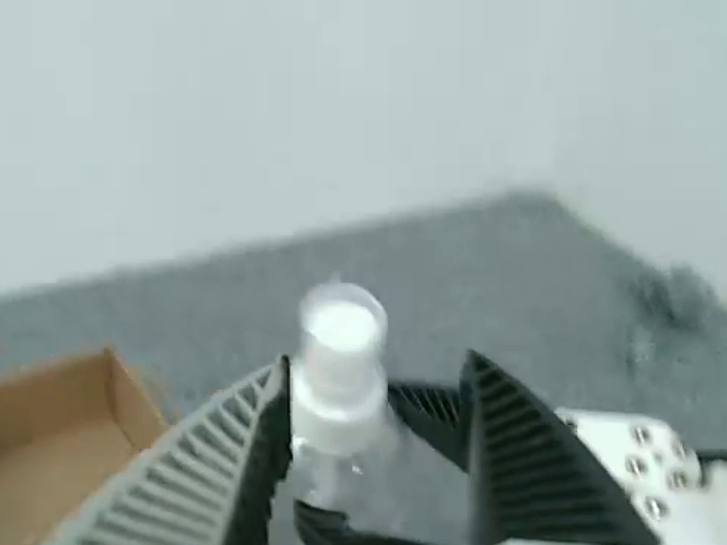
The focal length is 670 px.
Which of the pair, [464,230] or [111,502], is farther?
[464,230]

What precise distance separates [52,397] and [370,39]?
40.2 centimetres

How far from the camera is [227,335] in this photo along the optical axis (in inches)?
21.77

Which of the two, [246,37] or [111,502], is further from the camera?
[246,37]

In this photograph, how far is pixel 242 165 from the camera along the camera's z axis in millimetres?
622

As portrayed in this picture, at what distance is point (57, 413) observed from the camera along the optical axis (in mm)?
435

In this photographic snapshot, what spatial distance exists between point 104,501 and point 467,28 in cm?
64.9

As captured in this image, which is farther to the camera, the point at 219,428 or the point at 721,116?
the point at 721,116

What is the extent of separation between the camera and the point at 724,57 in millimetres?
636

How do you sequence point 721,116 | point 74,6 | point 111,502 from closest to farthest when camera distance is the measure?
1. point 111,502
2. point 74,6
3. point 721,116

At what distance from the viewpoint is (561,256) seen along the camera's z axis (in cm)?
68.4

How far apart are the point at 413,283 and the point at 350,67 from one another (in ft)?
0.685

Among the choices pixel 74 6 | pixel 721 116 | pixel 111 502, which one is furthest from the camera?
pixel 721 116

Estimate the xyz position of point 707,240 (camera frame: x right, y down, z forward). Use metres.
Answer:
(0.360, -0.033, 0.705)

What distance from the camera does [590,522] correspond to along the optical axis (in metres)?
0.075

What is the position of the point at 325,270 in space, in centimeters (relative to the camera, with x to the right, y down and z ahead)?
(-3.6, -0.2, 63.0)

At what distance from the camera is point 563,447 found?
0.090 metres

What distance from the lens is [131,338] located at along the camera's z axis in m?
0.538

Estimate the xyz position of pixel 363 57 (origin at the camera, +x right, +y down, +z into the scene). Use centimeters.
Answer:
(0.0, -20.0, 62.0)

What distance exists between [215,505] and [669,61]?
72.1cm

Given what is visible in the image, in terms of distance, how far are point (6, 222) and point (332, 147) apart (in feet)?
0.969

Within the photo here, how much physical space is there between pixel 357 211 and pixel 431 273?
0.138 m

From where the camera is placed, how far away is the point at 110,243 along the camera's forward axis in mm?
595
